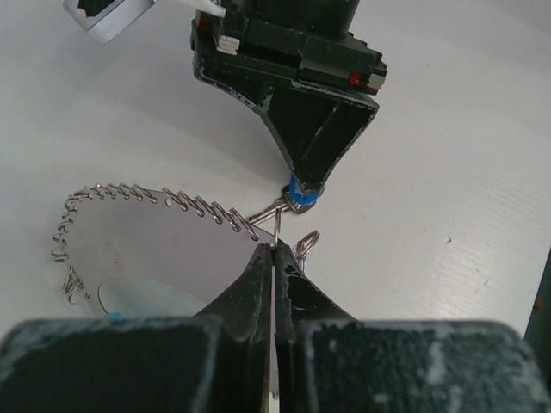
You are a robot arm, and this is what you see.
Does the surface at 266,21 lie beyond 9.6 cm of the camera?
Yes.
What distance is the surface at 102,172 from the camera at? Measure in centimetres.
27.4
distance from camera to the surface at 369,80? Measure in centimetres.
19.0
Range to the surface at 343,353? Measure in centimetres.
3.2
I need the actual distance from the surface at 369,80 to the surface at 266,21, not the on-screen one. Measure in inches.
2.4
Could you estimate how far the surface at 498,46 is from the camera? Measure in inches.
12.9
